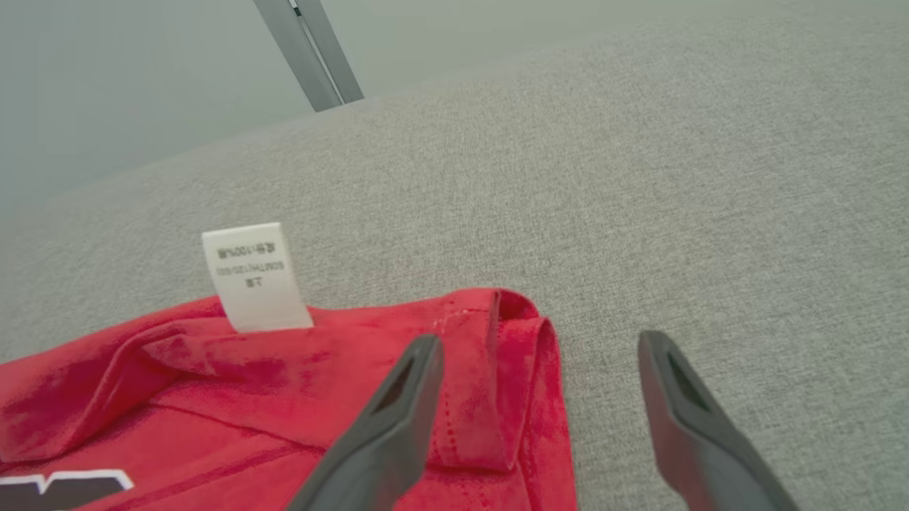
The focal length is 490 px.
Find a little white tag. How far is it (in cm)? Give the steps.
Location: (256, 276)
Opposite edges: (238, 227), (270, 330)
Size in pixels = √((270 - 238)² + (330 - 227)²) = 108 px
Actual size ≈ 3.1 cm
Distance = focal length · actual size / size in pixels = 490 · 3.1 / 108 = 14.1 cm
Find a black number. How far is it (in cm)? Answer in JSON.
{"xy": [37, 499], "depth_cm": 16.4}
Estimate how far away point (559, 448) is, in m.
0.139
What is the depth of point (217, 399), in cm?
16.7
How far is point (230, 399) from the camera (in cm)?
16.4
